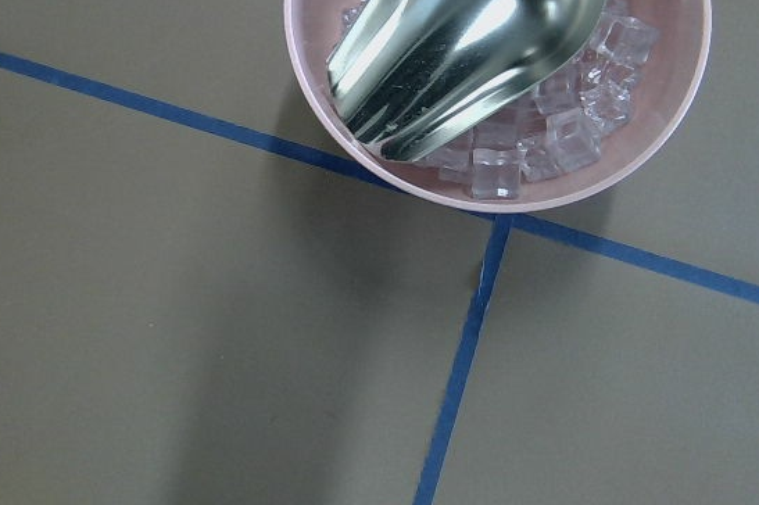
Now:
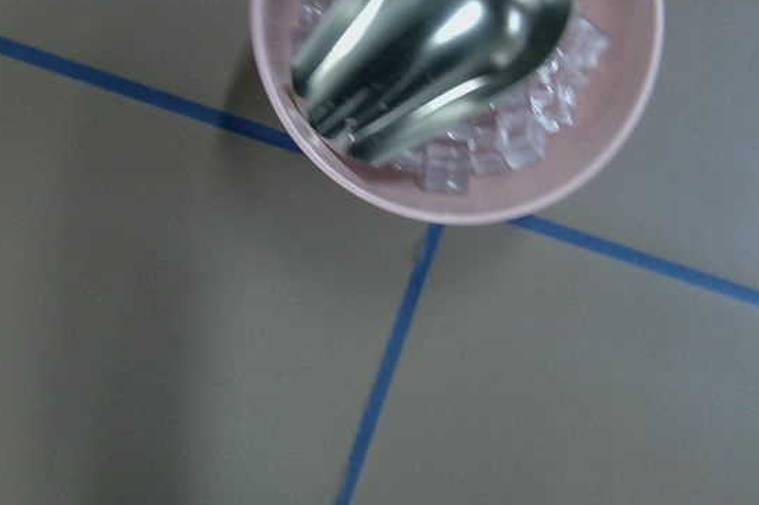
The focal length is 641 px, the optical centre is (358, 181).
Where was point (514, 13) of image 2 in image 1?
[548, 1]
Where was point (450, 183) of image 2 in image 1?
[500, 190]
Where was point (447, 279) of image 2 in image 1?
[510, 308]
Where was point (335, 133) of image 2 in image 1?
[373, 138]
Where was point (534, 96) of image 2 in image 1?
[585, 95]
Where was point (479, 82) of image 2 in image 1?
[516, 70]
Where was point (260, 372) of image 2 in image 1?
[309, 408]
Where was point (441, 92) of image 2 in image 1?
[479, 85]
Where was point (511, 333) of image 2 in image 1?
[589, 371]
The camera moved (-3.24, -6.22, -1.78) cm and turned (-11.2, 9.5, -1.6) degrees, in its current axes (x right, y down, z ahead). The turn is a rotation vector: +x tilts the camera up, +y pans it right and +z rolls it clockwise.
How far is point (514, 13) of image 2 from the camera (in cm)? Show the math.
In image 1: (548, 1)
Lens distortion: small
Corrected for the turn = (548, 1) rotated by (11.2, -9.5, 1.6) degrees = (453, -130)
Disparity in y = -130 − 13 = -143 px
Pixels from centre = -130 − 181 = -311 px
Depth = (focal length × move down − pixels from centre × move ahead) ÷ disparity = (641 × (-6.22) − (-311) × (-1.78)) ÷ (-143) = (-3987.02 − 553.58) ÷ (-143) = -4540.6 ÷ (-143) = 31.8 cm
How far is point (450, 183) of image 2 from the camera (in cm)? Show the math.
In image 1: (500, 190)
Lens distortion: small
Corrected for the turn = (500, 190) rotated by (11.2, -9.5, 1.6) degrees = (394, 67)
Disparity in y = 67 − 183 = -116 px
Pixels from centre = 67 − 181 = -114 px
Depth = (focal length × move down − pixels from centre × move ahead) ÷ disparity = (641 × (-6.22) − (-114) × (-1.78)) ÷ (-116) = (-3987.02 − 202.92) ÷ (-116) = -4189.94 ÷ (-116) = 36.1 cm
